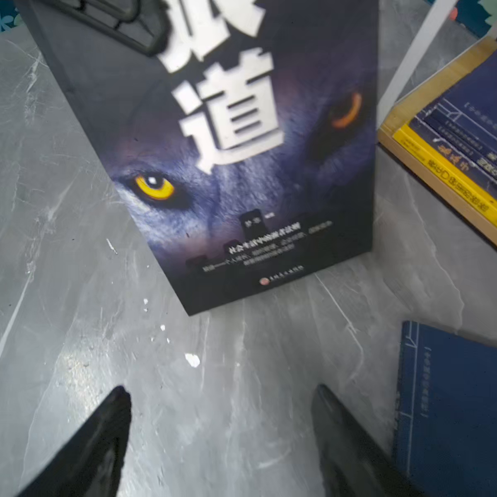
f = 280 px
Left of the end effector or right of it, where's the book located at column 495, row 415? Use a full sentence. To reach the book located at column 495, row 415, the hand has to go right.
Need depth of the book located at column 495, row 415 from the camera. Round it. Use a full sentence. From the lens, the book located at column 495, row 415 is about 0.21 m away.
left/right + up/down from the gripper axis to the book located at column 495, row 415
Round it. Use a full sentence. The alignment correction needed for the book located at column 495, row 415 in the end effector's frame is 0.21 m right and 0.12 m down.
